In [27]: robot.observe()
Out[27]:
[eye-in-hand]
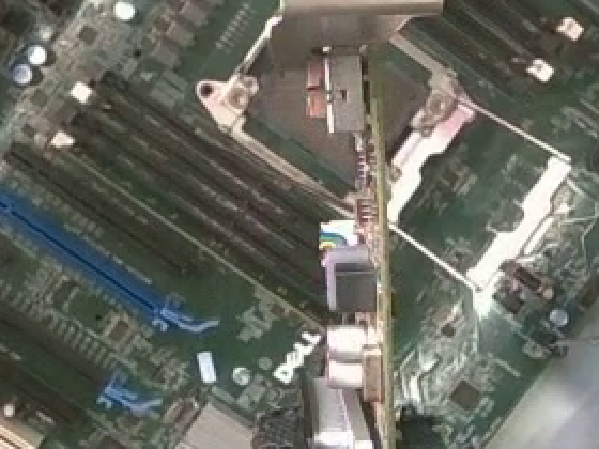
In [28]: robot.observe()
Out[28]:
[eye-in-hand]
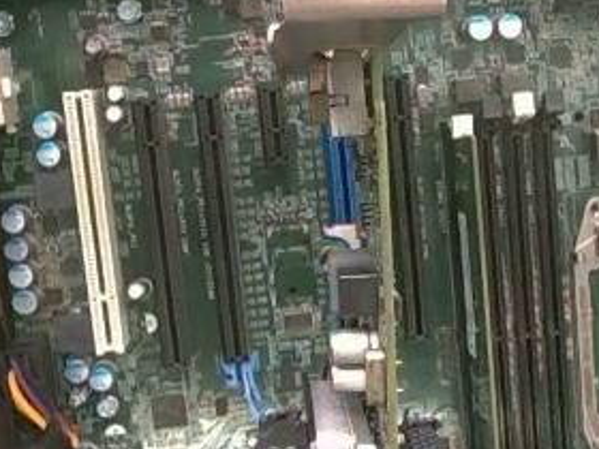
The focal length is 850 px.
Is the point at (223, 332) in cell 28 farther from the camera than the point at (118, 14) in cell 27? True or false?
false
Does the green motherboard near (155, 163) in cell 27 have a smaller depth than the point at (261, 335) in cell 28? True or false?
false
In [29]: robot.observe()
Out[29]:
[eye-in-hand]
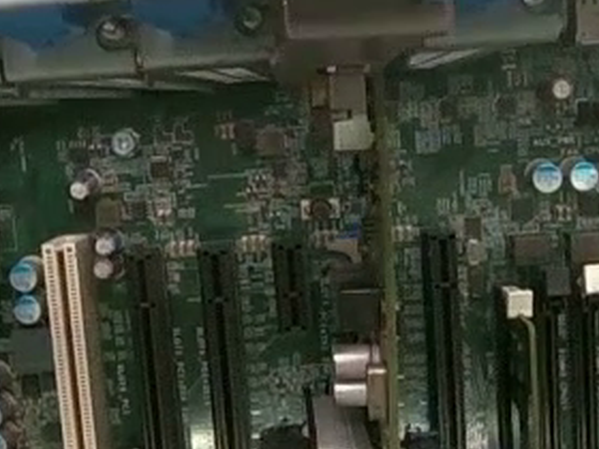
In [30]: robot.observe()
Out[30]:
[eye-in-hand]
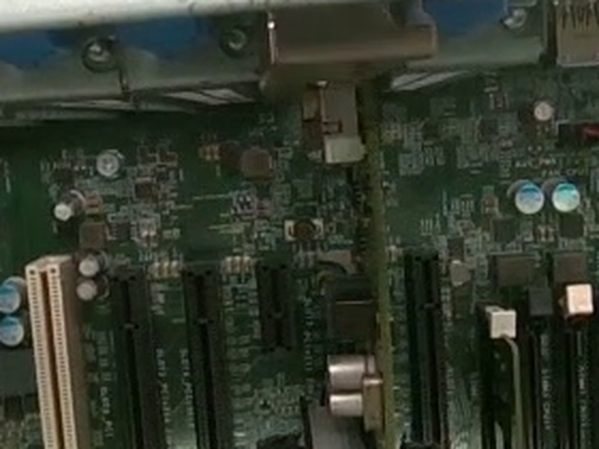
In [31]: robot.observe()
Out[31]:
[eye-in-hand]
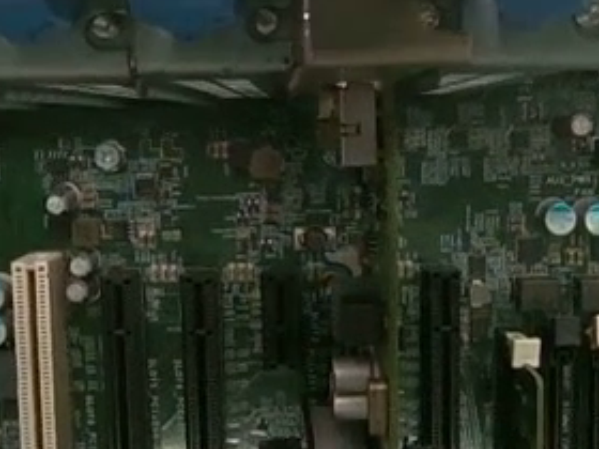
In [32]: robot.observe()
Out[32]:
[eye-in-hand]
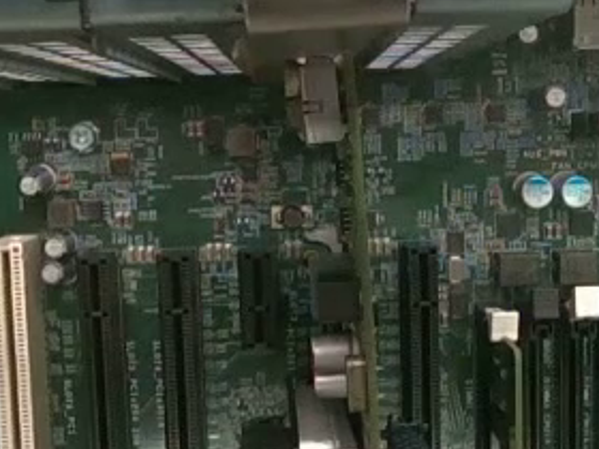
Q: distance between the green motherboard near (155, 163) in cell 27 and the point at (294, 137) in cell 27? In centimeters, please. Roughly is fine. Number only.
6
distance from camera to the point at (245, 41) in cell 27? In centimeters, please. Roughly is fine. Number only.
35
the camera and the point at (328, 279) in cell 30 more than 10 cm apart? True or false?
true
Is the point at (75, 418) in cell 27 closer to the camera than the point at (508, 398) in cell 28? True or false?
false
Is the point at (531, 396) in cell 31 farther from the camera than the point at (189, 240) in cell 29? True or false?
false
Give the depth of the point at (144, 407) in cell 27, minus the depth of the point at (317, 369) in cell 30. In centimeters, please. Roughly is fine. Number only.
13
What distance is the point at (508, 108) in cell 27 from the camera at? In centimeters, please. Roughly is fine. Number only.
36
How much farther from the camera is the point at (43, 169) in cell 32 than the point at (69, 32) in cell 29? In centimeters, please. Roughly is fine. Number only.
10
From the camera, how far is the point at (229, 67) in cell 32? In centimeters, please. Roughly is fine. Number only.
18
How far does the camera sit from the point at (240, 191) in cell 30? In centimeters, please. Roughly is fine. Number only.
23
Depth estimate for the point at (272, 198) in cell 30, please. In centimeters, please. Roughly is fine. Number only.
23
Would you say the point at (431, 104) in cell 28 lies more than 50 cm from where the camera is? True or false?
false
